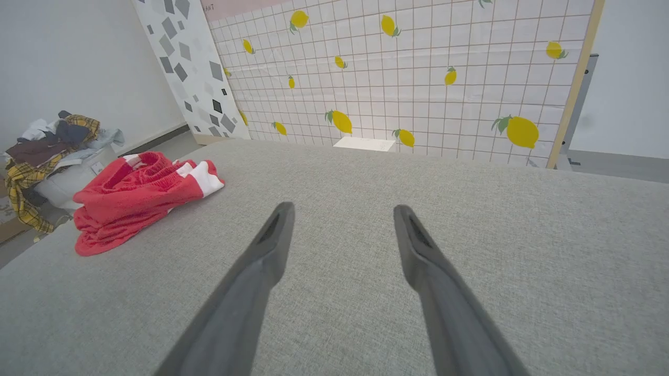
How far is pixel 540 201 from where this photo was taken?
0.835ft

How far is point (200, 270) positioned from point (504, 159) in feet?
2.735

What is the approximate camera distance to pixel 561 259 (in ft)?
0.640

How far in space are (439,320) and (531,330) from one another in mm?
144

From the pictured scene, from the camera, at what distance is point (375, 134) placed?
0.949 m

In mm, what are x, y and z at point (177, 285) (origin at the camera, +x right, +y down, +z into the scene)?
(-147, 93, 238)

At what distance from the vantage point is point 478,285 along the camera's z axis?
0.188m

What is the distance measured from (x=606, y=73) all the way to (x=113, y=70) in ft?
7.515

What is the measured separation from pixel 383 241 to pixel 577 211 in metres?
0.184

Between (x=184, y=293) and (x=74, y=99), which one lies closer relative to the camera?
(x=184, y=293)

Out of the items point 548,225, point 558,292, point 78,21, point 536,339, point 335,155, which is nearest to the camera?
point 536,339

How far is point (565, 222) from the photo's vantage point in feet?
0.740

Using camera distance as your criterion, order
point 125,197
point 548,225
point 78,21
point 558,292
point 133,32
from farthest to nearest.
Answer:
1. point 133,32
2. point 78,21
3. point 125,197
4. point 548,225
5. point 558,292

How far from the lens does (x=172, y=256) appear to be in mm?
272

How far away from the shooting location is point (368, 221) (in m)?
0.264

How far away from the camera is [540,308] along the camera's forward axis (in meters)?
0.167

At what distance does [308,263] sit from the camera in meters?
0.230

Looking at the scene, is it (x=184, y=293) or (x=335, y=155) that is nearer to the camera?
(x=184, y=293)

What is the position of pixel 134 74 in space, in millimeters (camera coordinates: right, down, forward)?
(-1286, -716, 1607)

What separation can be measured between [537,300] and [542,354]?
0.037 metres

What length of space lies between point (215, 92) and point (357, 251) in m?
1.297

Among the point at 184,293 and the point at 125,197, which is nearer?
the point at 184,293

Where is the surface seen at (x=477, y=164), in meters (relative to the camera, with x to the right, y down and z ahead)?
(0.186, -0.029, 0.337)
